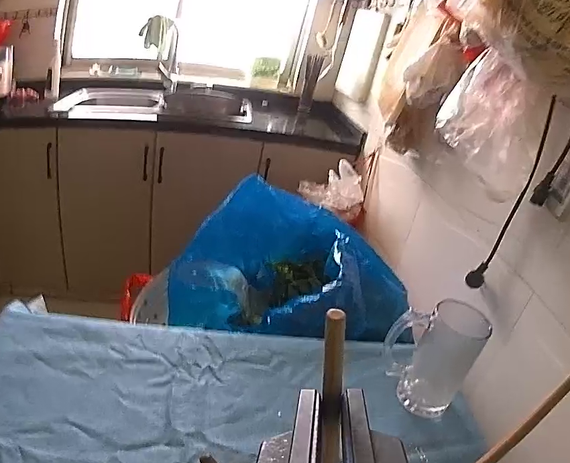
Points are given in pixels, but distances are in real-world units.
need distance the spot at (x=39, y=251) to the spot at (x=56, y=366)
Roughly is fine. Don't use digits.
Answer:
one thousand two hundred thirty millimetres
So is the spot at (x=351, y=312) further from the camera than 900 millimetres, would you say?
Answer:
no
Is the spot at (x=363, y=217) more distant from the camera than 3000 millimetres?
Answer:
no
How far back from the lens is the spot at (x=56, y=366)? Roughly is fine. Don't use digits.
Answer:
four hundred fifty-five millimetres
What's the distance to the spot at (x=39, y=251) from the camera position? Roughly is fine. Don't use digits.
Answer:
one thousand four hundred sixty-one millimetres
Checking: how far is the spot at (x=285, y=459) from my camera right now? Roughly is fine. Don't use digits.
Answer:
eighty-six millimetres
